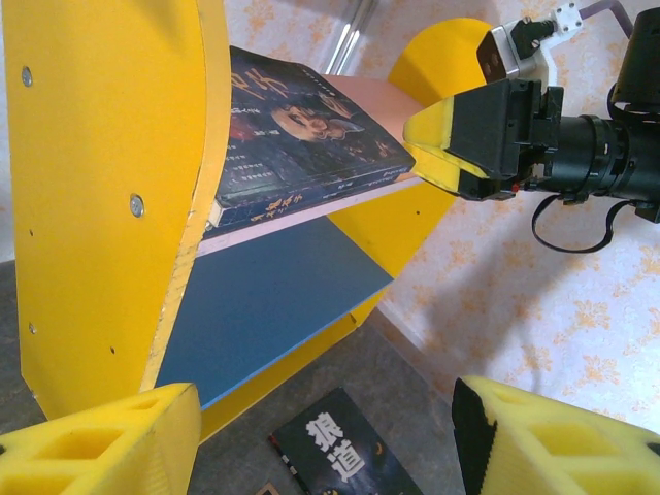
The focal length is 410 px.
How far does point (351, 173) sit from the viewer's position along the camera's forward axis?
0.289 metres

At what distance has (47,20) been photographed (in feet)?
0.703

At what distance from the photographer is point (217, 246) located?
22.0 cm

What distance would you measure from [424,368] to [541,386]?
210 mm

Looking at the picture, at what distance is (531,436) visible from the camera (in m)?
0.065

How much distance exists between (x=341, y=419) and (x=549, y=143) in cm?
50.1

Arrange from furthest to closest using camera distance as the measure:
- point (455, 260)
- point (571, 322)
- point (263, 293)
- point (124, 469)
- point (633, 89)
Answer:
1. point (455, 260)
2. point (571, 322)
3. point (263, 293)
4. point (633, 89)
5. point (124, 469)

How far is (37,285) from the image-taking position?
35.3cm

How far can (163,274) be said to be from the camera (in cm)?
21.1

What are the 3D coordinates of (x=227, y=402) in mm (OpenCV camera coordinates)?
(-137, 216, 565)

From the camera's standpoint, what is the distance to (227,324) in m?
0.500

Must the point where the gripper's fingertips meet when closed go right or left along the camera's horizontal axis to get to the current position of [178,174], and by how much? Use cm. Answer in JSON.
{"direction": "left", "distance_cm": 6.6}

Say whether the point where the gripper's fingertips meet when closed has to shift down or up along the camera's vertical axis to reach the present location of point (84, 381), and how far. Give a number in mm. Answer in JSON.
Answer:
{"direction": "down", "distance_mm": 79}

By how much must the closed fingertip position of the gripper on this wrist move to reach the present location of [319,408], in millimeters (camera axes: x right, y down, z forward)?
(-10, 208, 519)

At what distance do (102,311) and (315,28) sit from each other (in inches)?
24.42

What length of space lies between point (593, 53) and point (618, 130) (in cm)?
37.0

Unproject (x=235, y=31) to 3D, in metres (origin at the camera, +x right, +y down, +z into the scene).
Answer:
(-0.133, -0.323, 0.599)

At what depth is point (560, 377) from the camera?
695 millimetres

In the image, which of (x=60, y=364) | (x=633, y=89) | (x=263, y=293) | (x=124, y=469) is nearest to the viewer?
(x=124, y=469)

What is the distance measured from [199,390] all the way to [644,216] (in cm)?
42.8

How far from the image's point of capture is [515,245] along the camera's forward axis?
68.1 cm

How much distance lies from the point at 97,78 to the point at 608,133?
0.319 metres

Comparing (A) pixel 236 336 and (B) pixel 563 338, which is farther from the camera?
(B) pixel 563 338

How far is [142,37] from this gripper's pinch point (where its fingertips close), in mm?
164

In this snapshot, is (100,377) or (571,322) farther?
(571,322)

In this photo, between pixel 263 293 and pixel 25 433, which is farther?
pixel 263 293

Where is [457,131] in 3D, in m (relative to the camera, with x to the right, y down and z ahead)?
(0.084, -0.074, 0.256)
